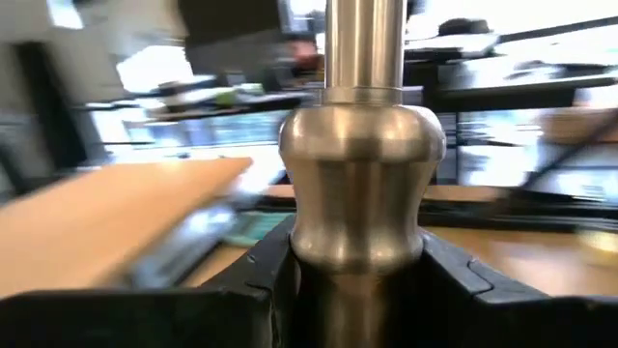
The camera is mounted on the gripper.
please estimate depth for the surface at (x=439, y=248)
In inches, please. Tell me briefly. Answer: From the lens, the surface at (x=439, y=248) is about 3.1 inches away.
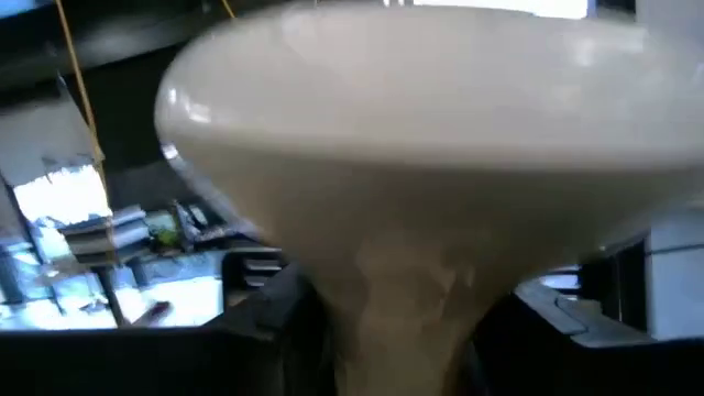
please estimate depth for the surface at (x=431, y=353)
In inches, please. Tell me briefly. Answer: From the lens, the surface at (x=431, y=353) is about 3.1 inches away.
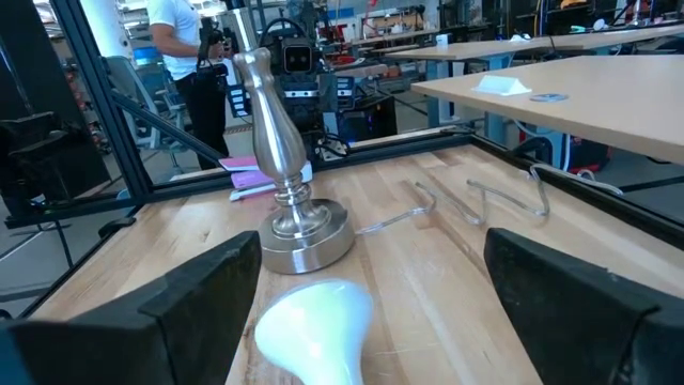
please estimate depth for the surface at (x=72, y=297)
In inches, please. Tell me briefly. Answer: From the lens, the surface at (x=72, y=297) is about 17.3 inches away.
